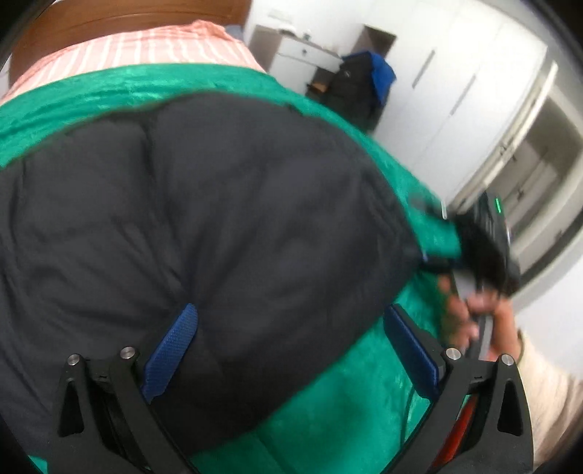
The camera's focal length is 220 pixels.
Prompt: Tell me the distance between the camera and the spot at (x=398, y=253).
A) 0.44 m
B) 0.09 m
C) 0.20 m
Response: C)

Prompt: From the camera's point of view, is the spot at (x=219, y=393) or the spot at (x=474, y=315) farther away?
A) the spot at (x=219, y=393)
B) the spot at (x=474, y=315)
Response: B)

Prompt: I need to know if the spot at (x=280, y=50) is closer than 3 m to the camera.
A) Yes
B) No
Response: A)

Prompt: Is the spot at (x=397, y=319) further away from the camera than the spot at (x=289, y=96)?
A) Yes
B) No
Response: B)

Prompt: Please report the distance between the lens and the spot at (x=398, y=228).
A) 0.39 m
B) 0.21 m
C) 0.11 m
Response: B)

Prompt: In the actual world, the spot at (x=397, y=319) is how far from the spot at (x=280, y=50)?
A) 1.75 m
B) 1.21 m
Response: A)

